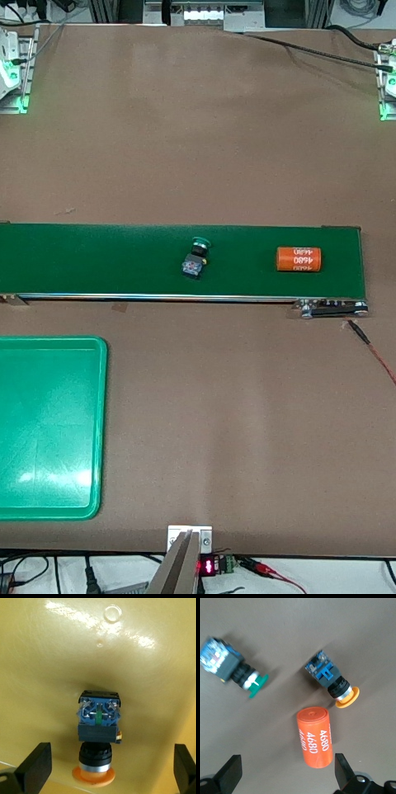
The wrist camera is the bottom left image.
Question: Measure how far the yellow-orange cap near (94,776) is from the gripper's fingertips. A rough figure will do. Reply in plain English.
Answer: Straight-line range from the fingertips to the yellow-orange cap near (94,776): 0.05 meters.

